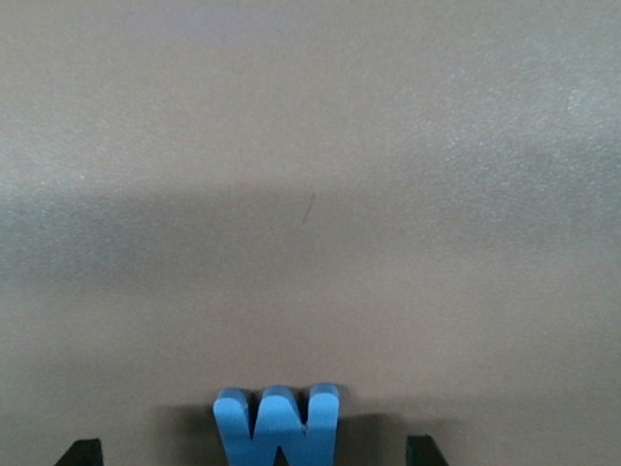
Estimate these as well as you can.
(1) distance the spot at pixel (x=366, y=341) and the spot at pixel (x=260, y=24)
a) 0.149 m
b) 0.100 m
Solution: b
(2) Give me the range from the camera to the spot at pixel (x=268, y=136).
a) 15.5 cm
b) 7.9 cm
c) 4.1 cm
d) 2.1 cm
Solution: a
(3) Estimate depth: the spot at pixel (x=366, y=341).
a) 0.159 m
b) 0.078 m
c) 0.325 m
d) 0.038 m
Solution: a
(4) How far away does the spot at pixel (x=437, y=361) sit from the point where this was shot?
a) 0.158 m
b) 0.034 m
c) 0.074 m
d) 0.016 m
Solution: a
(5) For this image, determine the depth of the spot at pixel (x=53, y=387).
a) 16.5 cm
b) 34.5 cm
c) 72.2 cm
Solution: a
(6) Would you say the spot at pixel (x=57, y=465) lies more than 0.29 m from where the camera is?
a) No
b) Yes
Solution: a
